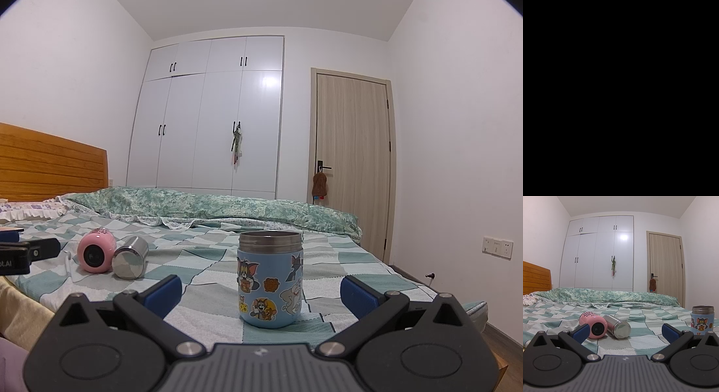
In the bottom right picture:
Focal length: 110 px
Estimate how far from the lens the light wooden door at x=666, y=268 is. Measure in feet. 7.4 ft
Of the rumpled green floral duvet at x=604, y=297 and the pink round-bodied bottle at x=593, y=326, which has the smaller depth? the pink round-bodied bottle
The plain silver steel tumbler at x=618, y=326 is how far from the light wooden door at x=666, y=268? Measure in feet. 7.4 ft
distance from camera to the white built-in wardrobe at x=599, y=256? Measure in feet. 7.6 ft
What's the camera-distance offset of point x=594, y=204 beyond the plain silver steel tumbler at x=618, y=326? Measure in feet. 5.5 ft
Between the white built-in wardrobe at x=599, y=256 and the rumpled green floral duvet at x=604, y=297, how far is it? Measure in feet. 4.7 ft
